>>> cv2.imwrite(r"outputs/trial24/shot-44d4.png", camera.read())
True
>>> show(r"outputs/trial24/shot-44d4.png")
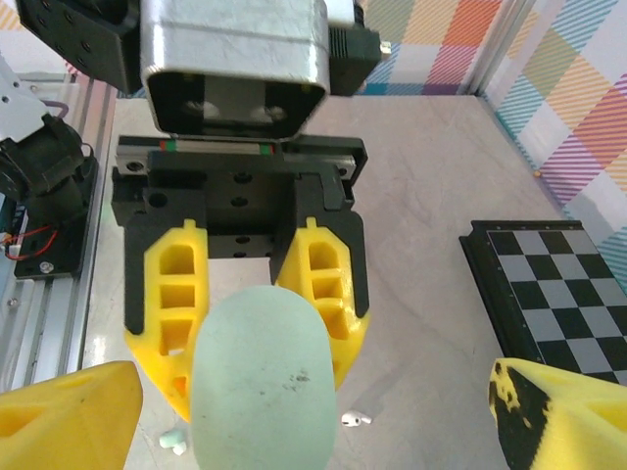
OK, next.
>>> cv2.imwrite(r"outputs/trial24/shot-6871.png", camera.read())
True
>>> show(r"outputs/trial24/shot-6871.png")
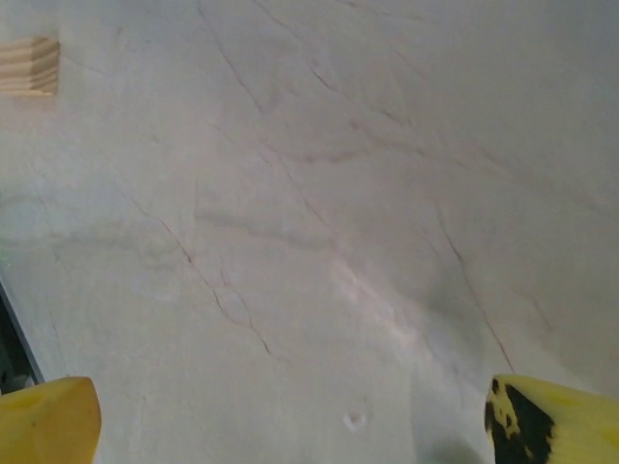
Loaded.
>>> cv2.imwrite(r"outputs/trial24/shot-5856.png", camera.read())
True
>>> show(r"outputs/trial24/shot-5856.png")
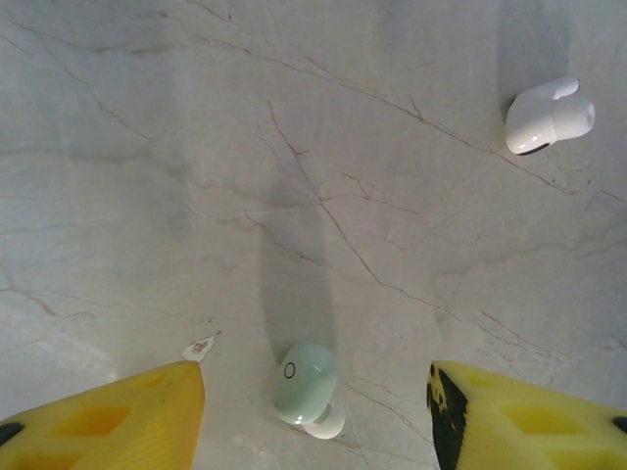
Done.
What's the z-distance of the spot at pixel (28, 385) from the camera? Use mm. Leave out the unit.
96
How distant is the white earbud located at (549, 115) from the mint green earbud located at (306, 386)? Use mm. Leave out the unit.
102
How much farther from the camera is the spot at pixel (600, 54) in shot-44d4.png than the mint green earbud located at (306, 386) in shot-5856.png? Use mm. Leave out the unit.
484
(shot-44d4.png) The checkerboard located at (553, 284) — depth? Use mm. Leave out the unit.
497
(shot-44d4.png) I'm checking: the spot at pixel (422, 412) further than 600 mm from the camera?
No.
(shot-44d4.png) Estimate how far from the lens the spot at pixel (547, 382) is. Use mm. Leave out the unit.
77
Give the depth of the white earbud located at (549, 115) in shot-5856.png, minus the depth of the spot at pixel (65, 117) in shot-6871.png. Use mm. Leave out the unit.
-136
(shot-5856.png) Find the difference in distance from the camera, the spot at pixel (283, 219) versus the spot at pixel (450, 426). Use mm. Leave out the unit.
28
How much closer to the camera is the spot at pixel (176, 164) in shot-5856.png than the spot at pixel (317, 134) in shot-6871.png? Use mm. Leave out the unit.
44
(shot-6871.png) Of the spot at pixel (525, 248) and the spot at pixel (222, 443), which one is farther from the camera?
spot at pixel (222, 443)
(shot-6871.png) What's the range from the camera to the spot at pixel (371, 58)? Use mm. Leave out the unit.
133
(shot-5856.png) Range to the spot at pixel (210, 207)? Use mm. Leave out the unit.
104
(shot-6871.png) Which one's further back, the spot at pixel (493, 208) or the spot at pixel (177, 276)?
spot at pixel (177, 276)
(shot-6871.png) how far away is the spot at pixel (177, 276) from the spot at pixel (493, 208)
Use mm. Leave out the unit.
127
